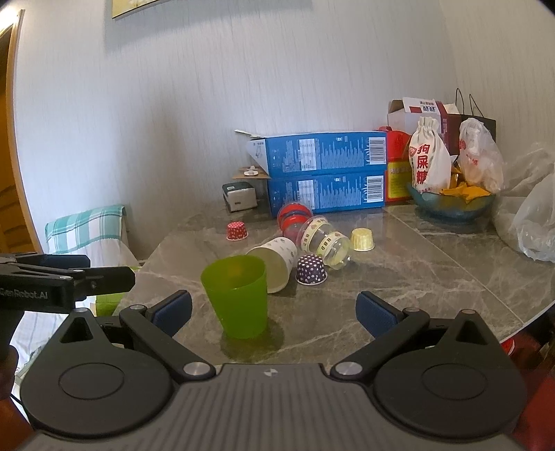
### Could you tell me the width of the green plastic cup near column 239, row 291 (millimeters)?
63 mm

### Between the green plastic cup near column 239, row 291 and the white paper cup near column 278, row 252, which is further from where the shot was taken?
the white paper cup

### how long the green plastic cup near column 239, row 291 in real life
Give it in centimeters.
9.8 cm

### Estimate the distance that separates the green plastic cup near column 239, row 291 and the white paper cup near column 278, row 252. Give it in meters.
0.112 m

